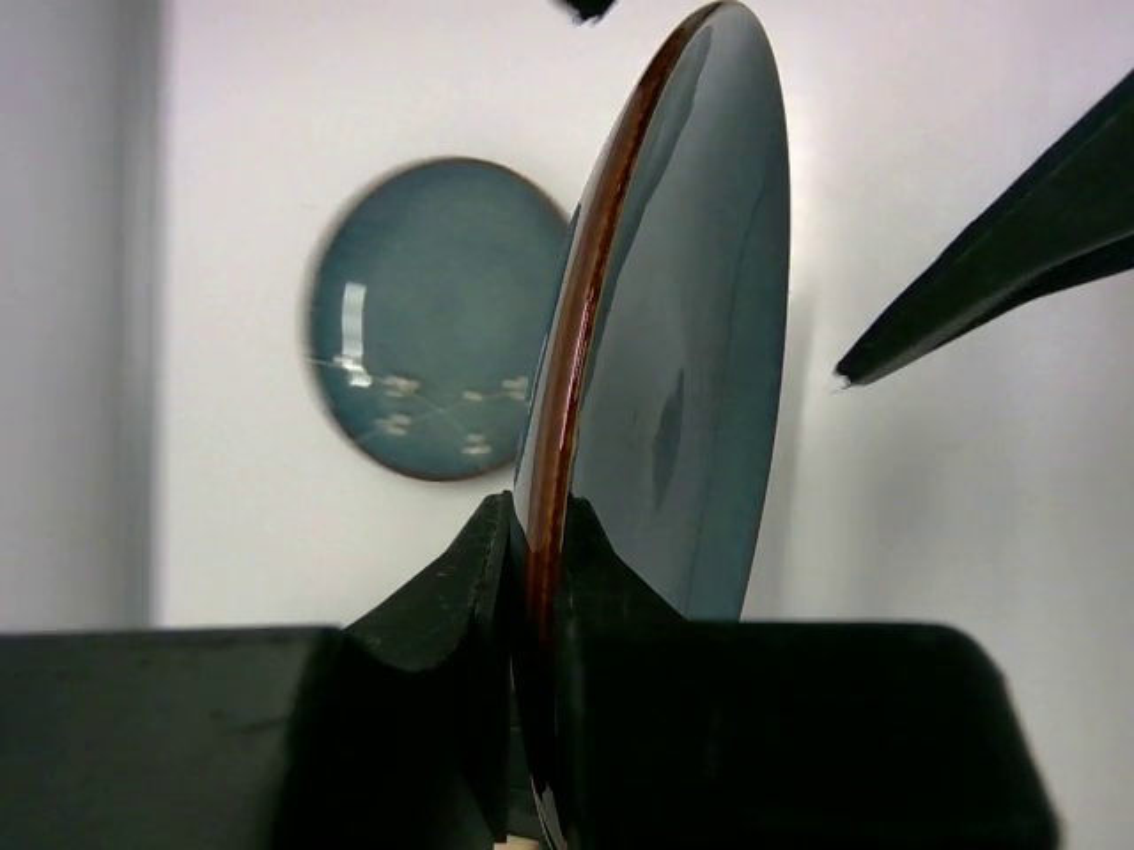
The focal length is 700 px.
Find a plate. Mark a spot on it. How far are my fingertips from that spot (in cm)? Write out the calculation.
Where the fingertips would meet: pixel (542, 512), depth ≈ 14.9 cm
Plate: pixel (434, 287), depth ≈ 47.6 cm
Forward = object depth - fingertip depth = 47.6 - 14.9 = 32.7 cm
Right of the fingertips ≈ -8.8 cm
Down from the fingertips ≈ -11.3 cm
Distance = sqrt(forward^2 + right^2 + down^2) = sqrt(32.7^2 + (-8.8)^2 + (-11.3)^2) = 35.7 cm
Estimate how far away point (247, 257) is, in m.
0.533
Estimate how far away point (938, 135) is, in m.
0.389
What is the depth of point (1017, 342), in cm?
37.8
